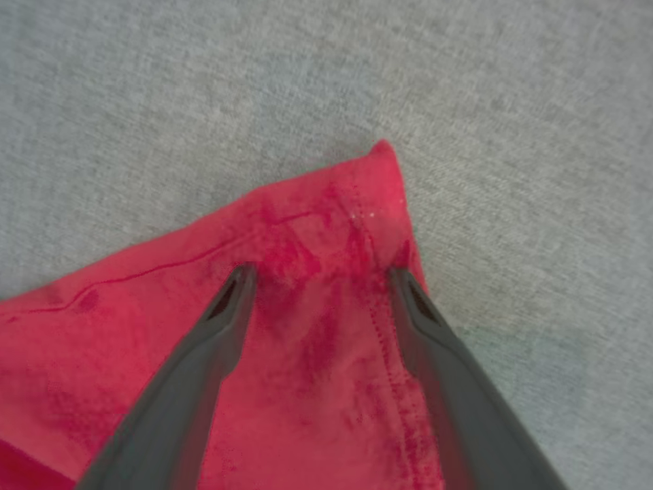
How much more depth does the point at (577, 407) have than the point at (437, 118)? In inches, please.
0.8
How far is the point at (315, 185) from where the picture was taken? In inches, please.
3.7
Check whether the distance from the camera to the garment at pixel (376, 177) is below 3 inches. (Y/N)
N
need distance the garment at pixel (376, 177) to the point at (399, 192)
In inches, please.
0.3
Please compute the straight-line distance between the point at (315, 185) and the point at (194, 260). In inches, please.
1.7
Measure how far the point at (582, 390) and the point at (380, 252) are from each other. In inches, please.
3.3
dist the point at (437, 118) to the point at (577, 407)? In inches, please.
4.2
